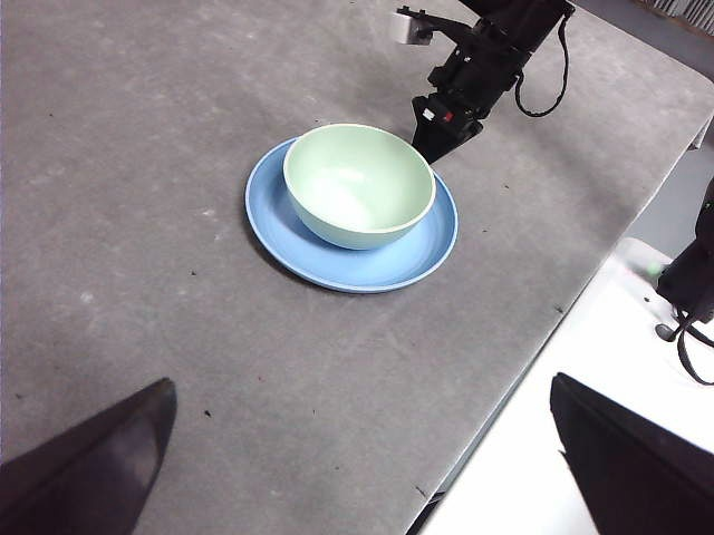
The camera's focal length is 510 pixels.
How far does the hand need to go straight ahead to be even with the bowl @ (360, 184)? 15.9 in.
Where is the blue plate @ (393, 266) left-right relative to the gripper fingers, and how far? Right by 1.0 in.
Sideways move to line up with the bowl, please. Left by 0.2 in.
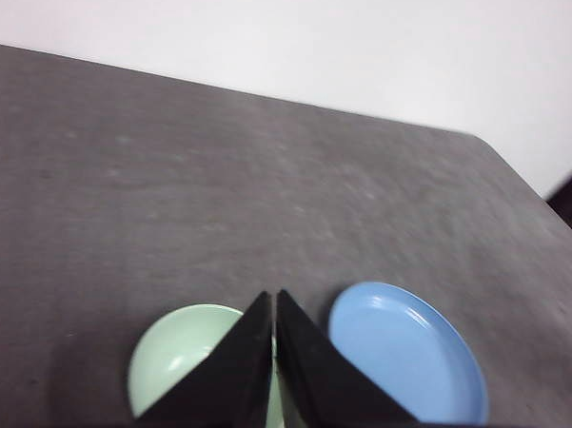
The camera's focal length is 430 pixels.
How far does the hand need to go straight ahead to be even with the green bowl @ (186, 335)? 8.8 in.
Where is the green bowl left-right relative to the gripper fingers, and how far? Left by 3.2 in.
